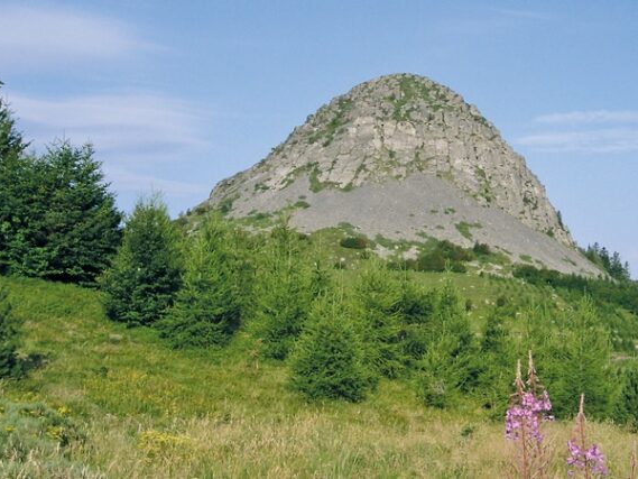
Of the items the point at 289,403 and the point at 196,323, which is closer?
the point at 289,403

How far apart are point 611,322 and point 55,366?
58.3m

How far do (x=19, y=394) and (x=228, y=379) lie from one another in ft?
32.1

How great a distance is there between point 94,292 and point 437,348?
19186 mm

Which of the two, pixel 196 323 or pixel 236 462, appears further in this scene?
pixel 196 323

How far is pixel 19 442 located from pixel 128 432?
311 centimetres

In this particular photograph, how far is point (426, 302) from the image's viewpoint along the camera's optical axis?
102 feet

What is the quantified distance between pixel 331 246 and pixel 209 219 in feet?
141

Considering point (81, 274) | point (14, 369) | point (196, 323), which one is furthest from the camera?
point (81, 274)

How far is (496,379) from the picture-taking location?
27770mm

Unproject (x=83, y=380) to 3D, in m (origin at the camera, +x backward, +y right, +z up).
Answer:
(-21.85, -8.23, -4.94)

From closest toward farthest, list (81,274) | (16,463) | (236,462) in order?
(16,463)
(236,462)
(81,274)

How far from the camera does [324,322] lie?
2478cm

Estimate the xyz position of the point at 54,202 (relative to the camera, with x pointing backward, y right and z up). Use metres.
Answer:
(-35.15, -14.89, 2.08)

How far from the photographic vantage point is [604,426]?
2026cm

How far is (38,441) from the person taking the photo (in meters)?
7.40

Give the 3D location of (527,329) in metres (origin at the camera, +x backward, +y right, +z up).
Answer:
(-29.92, 9.95, -4.28)

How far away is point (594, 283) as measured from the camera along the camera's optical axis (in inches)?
3082

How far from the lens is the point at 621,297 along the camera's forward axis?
74599 mm

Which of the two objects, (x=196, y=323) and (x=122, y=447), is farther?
(x=196, y=323)

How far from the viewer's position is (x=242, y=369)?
28.1 metres

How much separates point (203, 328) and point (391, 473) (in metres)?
22.6

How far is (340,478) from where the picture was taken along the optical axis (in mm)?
7056
